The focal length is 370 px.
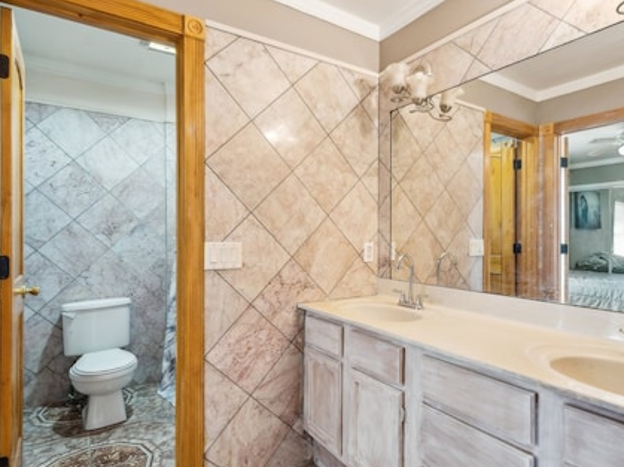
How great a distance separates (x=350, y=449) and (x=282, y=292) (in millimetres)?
796

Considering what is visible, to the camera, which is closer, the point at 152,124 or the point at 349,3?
the point at 349,3

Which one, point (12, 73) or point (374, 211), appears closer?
point (12, 73)

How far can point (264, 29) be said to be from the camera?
192 centimetres

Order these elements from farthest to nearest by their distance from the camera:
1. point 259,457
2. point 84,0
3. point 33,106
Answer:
point 33,106 → point 259,457 → point 84,0

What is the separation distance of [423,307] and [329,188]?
0.82 meters

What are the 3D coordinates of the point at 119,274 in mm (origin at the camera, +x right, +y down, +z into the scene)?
(-1540, 337, 3163)

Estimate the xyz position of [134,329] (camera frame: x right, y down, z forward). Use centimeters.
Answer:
(-145, 80, 321)

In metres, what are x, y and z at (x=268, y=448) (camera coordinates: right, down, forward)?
(-0.21, 1.10, 1.92)

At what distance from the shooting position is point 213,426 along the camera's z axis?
179 centimetres

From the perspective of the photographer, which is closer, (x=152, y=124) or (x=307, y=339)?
(x=307, y=339)

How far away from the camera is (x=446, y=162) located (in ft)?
6.51

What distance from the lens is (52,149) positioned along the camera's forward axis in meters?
2.96

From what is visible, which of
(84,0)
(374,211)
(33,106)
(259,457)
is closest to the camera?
(84,0)

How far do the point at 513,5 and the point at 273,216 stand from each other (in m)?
1.45

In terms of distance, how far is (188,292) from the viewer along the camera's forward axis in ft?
5.64

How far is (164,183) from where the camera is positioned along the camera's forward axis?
3.31m

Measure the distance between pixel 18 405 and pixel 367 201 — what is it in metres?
1.98

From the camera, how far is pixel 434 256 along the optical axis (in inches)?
79.1

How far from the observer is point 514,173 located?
1.65m

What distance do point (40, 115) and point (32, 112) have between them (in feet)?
0.17

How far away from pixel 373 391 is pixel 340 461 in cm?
56

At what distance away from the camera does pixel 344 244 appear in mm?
2151
